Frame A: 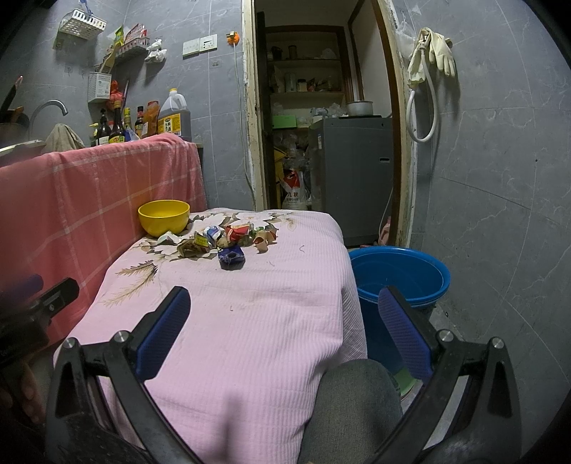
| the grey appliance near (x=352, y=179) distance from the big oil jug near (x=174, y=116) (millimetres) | 1030 |
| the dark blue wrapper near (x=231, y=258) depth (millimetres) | 347 |
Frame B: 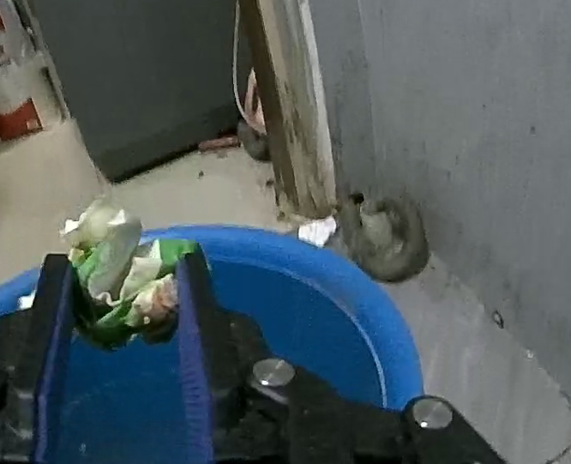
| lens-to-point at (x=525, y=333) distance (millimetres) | 690 |
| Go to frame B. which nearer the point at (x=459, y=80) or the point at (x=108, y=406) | point at (x=108, y=406) |
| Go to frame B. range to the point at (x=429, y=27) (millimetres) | 638 |
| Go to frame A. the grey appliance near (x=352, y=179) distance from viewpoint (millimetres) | 1272 |
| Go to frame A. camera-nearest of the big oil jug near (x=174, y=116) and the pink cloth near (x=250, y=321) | pink cloth |
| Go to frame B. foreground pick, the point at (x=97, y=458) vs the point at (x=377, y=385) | point at (x=377, y=385) |
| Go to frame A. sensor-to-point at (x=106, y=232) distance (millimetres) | 356 |
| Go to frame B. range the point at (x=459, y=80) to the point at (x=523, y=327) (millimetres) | 345 |
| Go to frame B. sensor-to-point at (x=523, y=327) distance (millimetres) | 690 |
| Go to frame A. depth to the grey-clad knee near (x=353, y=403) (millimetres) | 153 |
